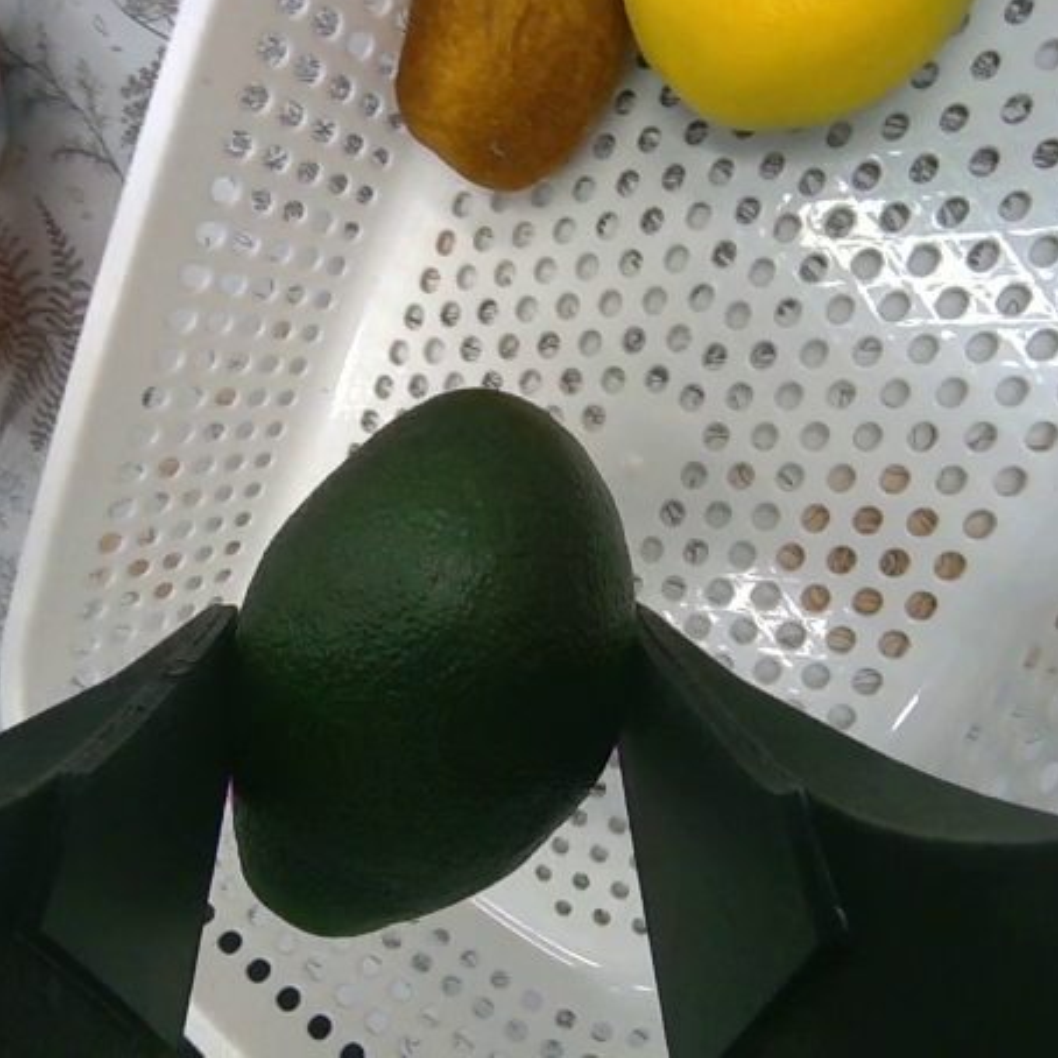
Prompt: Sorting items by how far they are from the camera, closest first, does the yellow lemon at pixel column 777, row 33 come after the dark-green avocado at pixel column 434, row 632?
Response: yes

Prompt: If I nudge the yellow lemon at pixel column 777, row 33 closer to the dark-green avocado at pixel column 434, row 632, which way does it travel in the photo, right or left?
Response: left

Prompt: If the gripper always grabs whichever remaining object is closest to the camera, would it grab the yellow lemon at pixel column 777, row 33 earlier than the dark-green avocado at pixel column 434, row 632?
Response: no

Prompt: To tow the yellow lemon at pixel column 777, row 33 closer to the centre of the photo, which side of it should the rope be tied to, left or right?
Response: left

